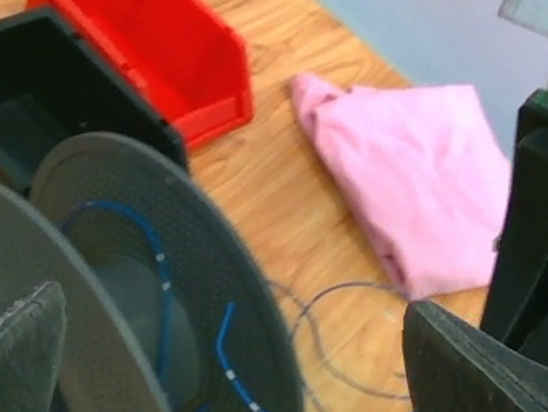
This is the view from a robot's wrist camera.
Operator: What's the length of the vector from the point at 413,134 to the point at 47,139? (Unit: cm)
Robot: 34.7
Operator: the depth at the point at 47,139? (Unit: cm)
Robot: 50.6
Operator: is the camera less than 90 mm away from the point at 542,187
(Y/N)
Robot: N
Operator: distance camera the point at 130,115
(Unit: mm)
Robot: 469
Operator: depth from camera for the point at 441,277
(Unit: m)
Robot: 0.584
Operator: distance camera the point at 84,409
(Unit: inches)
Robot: 10.4
